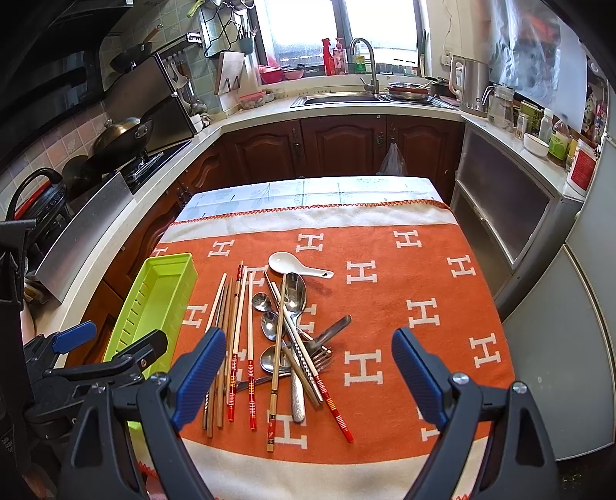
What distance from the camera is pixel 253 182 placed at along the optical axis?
107.8 cm

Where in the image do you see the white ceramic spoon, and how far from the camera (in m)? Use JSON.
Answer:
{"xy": [286, 264], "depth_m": 0.380}

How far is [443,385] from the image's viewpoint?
70 mm

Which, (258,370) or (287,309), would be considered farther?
(287,309)

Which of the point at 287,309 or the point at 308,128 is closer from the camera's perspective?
the point at 287,309

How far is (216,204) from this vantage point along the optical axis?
565 millimetres

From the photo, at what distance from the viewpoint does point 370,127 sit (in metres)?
0.849

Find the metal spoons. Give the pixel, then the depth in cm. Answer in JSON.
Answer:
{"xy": [294, 296], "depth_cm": 32.6}

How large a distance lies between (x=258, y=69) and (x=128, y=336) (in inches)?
59.90

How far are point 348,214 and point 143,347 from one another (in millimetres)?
415

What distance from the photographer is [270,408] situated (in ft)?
0.764

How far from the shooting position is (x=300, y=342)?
0.281 meters

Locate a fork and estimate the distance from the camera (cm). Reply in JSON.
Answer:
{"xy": [321, 358], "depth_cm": 27.4}

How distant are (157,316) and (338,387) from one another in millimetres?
320

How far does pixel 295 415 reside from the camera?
0.741 feet

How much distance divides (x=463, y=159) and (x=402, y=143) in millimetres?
301

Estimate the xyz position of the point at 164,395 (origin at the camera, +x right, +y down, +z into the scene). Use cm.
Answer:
(-5.2, 4.7, 6.4)

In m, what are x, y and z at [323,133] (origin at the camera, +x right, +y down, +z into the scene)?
(0.063, -0.562, 0.892)

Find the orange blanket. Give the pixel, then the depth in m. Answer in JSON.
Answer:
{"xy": [442, 277], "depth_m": 0.330}

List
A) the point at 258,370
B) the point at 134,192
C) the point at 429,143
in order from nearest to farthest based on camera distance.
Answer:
the point at 258,370 → the point at 134,192 → the point at 429,143

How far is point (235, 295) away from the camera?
353mm
